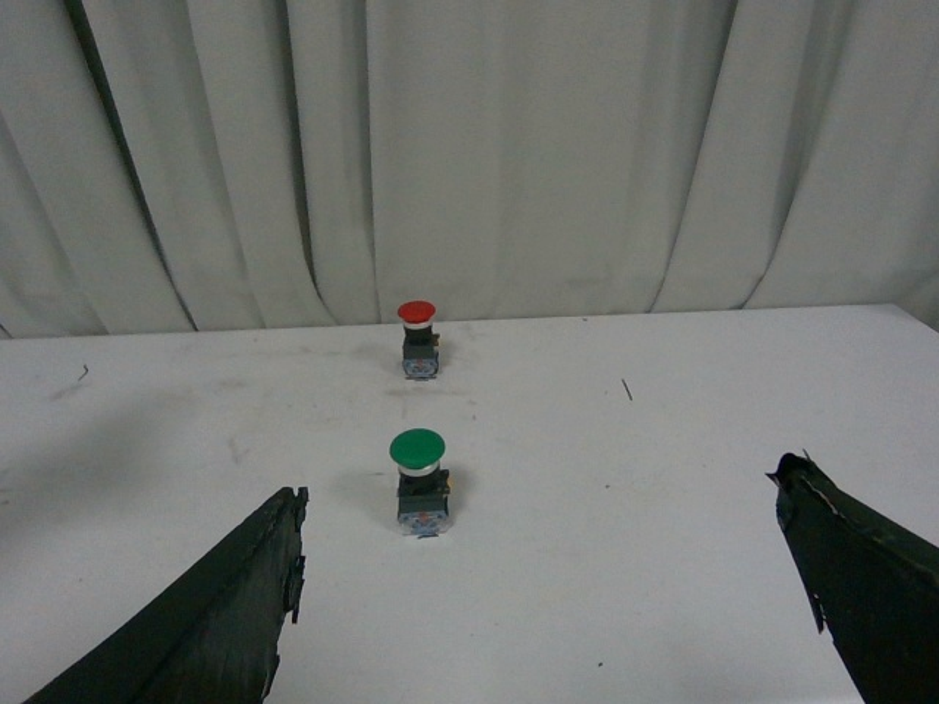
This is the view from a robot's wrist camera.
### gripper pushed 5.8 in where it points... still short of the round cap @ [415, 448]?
Yes

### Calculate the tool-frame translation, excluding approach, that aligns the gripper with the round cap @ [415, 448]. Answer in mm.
Left 46 mm and down 184 mm

